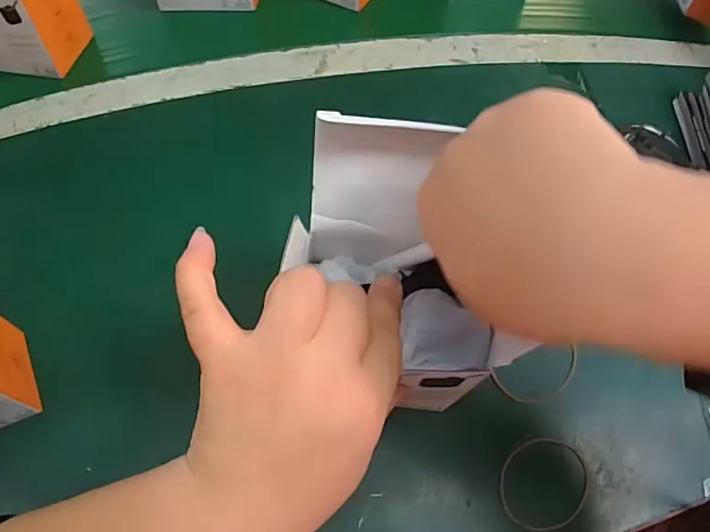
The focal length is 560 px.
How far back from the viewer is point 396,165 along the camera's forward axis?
9.80 inches

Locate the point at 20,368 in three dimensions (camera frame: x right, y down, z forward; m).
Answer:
(-0.215, 0.065, 0.311)

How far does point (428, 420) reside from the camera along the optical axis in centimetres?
38.1

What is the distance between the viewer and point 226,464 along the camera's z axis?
194 mm

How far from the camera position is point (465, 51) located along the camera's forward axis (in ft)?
1.58

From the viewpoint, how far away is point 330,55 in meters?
0.47

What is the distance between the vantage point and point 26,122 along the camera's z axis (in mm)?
421

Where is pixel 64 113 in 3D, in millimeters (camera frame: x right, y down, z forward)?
(-246, -137, 425)

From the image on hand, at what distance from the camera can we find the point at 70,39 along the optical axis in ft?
1.45

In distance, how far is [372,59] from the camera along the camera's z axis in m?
0.47

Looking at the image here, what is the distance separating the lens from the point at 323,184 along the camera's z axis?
25.0 centimetres
